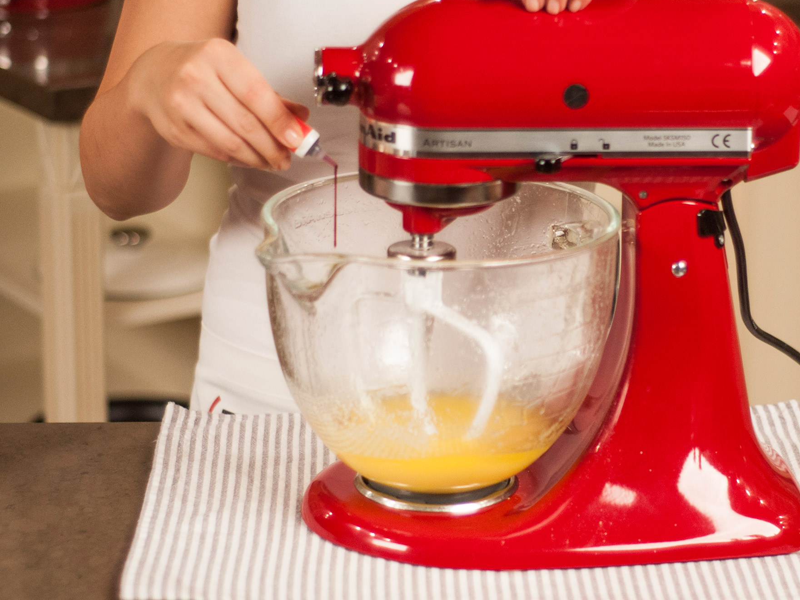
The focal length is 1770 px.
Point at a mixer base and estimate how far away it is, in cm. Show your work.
Location: (618, 449)
Edge pixels: (370, 553), (742, 375)
Apparent span = √((742 - 370)² + (553 - 375)²) = 412 px
Physical span ≈ 27.3 cm
Distance from the camera = focal length · physical span / apparent span = 1770 · 27.3 / 412 = 117.3 cm
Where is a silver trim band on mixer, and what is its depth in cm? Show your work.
Location: (557, 142)
Edge pixels: (359, 137), (750, 142)
Apparent span = √((750 - 359)² + (142 - 137)²) = 391 px
Physical span ≈ 24.5 cm
Distance from the camera = focal length · physical span / apparent span = 1770 · 24.5 / 391 = 110.9 cm
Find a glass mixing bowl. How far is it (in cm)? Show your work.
Location: (441, 329)
Edge pixels: (274, 331), (608, 325)
Apparent span = √((608 - 274)² + (331 - 325)²) = 334 px
Physical span ≈ 21.3 cm
Distance from the camera = focal length · physical span / apparent span = 1770 · 21.3 / 334 = 112.9 cm
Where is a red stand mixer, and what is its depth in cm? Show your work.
Location: (675, 172)
Edge pixels: (568, 14), (619, 563)
Apparent span = √((619 - 568)² + (563 - 14)²) = 551 px
Physical span ≈ 35.1 cm
Distance from the camera = focal length · physical span / apparent span = 1770 · 35.1 / 551 = 112.8 cm
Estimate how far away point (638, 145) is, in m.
1.117
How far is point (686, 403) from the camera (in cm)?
118.0
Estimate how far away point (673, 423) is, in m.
1.180
